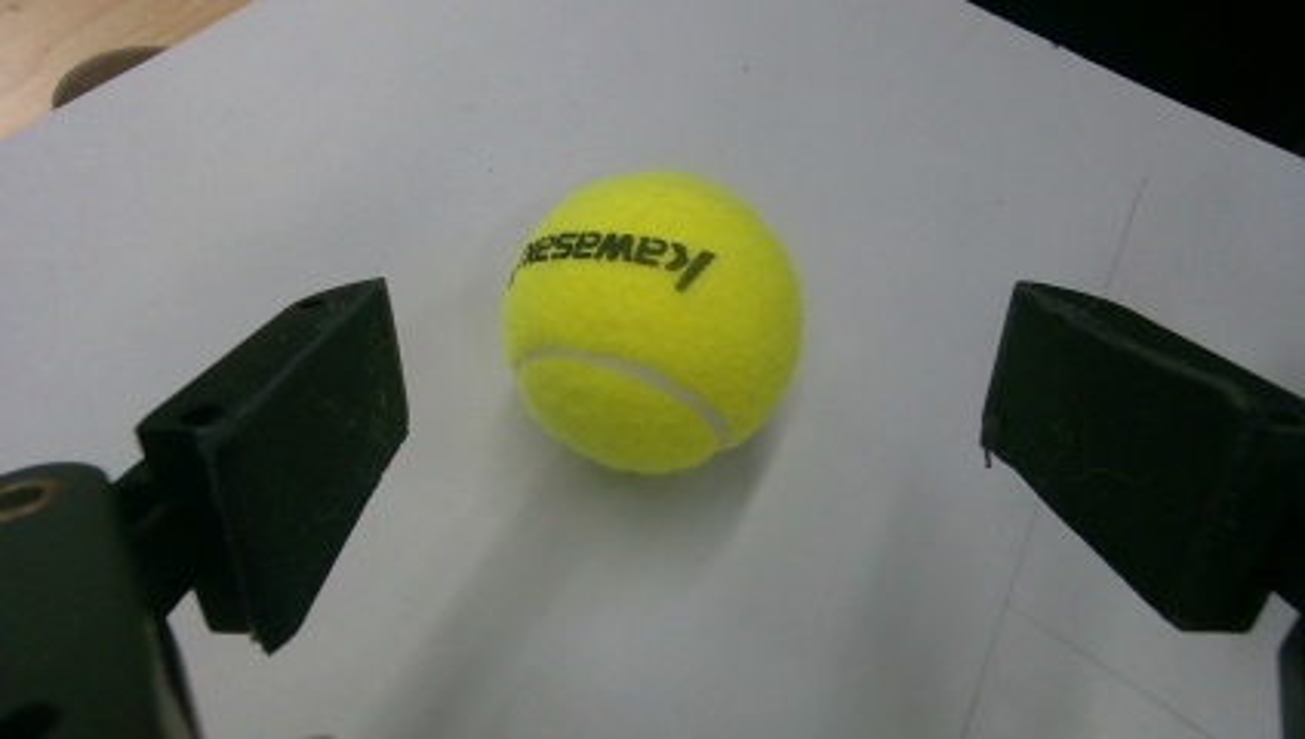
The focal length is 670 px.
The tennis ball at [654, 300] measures 0.060 m across.
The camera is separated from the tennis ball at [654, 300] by 0.121 m.
